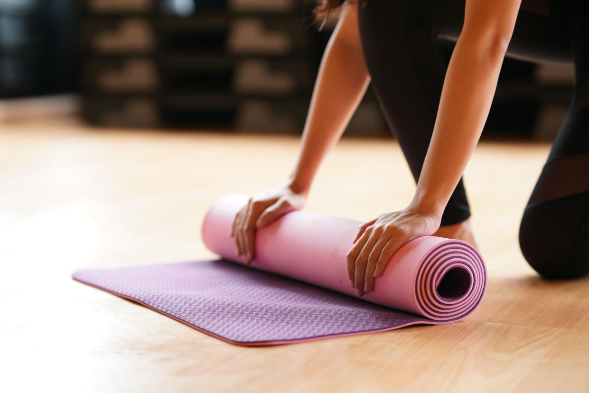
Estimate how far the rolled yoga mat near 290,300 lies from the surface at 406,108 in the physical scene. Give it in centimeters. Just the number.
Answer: 42
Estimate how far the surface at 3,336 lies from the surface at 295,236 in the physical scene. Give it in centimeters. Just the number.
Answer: 51
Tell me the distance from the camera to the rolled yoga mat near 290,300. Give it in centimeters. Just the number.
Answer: 169
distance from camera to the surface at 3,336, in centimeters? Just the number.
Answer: 153
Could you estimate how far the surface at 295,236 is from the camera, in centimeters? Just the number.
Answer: 179
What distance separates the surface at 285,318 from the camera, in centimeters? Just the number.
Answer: 159
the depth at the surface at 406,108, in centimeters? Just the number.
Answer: 188
